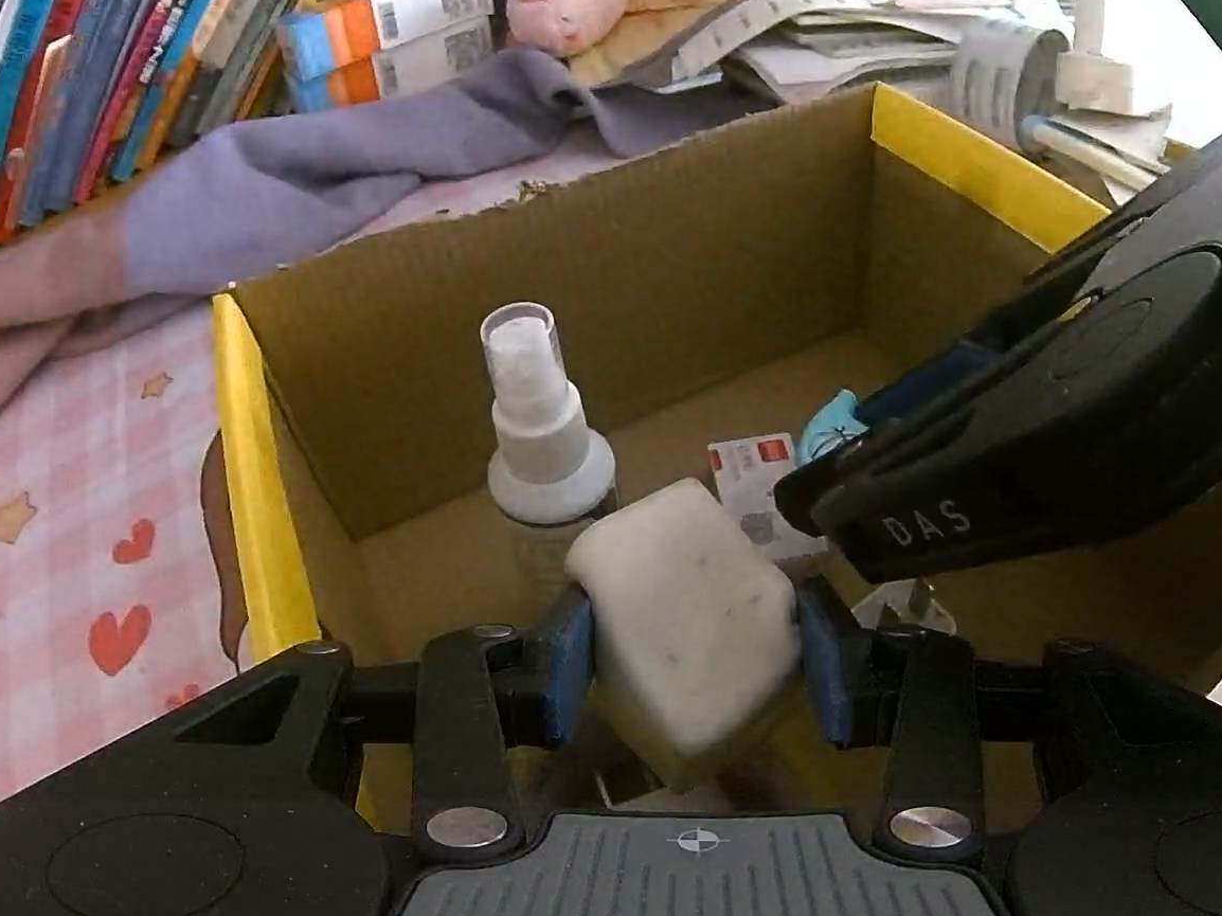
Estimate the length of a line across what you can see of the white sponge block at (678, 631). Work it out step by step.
True span: about 5.0 cm
Edges: (585, 530), (765, 726)
Span in the image = sqrt((765 - 585)^2 + (726 - 530)^2) = 266 px
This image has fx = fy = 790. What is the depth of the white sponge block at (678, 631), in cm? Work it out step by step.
Distance from the camera = focal length * true span / span in the image = 790 * 5.0 / 266 = 14.8 cm
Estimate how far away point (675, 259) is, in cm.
27.0
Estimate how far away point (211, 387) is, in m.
0.344
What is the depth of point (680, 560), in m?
0.149
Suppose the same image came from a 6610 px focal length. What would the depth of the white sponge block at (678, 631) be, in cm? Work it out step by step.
Distance from the camera = focal length * true span / span in the image = 6610 * 5.0 / 266 = 124.2 cm
